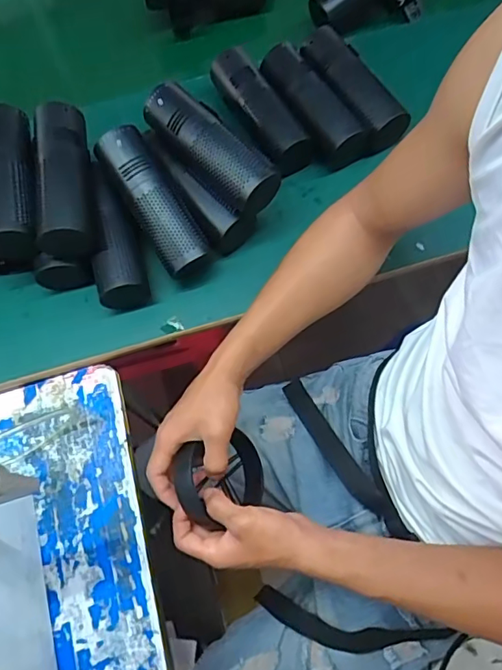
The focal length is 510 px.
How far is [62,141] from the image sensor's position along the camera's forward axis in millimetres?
520

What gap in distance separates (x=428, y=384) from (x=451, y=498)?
0.102m

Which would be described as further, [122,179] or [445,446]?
[122,179]

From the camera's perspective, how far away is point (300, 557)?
1.435 feet

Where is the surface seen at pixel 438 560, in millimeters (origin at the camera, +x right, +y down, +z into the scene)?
(161, 194, 438)

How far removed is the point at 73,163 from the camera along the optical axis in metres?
0.532

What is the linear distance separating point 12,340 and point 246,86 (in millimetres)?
394

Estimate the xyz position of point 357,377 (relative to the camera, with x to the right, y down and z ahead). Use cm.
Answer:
(12.7, 5.0, 61.0)

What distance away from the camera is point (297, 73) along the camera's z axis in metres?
0.617

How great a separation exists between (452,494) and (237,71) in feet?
1.690

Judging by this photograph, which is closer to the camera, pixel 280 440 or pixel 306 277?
pixel 306 277

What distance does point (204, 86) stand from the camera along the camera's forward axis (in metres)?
0.672

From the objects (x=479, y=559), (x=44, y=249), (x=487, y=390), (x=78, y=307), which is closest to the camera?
(x=487, y=390)

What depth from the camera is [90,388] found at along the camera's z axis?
0.555 meters

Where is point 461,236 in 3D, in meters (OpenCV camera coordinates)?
(0.237, -0.111, 0.578)

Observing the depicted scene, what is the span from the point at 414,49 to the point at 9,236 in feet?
1.969

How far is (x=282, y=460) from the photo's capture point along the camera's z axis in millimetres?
602

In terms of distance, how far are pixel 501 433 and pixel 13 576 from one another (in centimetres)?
41.0

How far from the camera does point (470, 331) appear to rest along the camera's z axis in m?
0.356

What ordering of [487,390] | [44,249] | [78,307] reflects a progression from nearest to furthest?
[487,390] < [44,249] < [78,307]

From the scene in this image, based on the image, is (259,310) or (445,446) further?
(259,310)

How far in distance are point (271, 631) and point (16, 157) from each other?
60.0 cm

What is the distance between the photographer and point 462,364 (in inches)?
14.71
